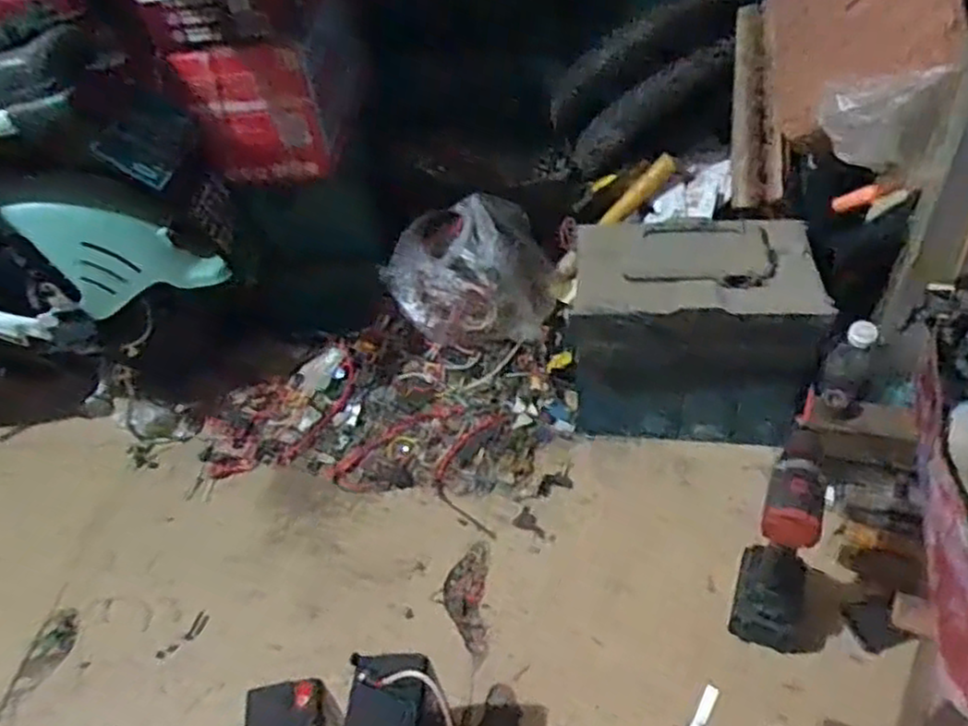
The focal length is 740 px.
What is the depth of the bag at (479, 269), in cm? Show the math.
Endpoints: (379, 274), (555, 274)
Real size ≈ 28.9 cm
Apparent size = 555 - 379 = 176 px
Distance from the camera = focal length × real size / apparent size = 740 × 28.9 / 176 = 121.5 cm
